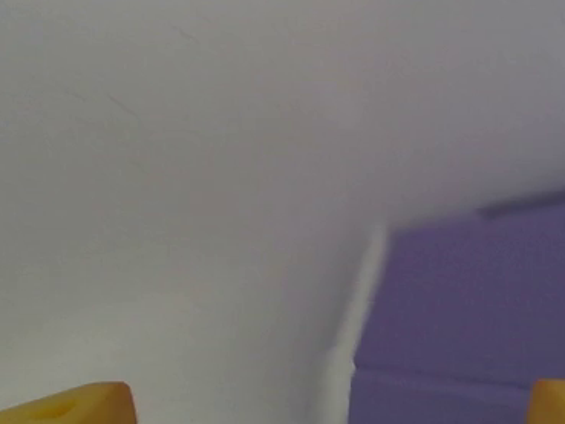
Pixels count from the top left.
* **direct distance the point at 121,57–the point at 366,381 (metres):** 0.102
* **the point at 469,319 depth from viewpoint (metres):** 0.133
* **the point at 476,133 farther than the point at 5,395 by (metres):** 0.088
